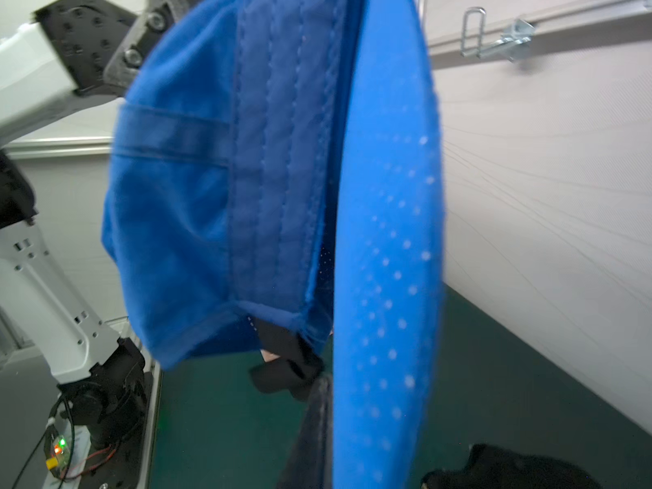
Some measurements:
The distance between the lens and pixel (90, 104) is 0.273 m.
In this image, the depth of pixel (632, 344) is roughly 0.455 m.
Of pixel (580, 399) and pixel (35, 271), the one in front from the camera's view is pixel (35, 271).
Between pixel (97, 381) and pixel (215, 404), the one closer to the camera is pixel (97, 381).
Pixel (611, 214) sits 0.444 m from the camera.
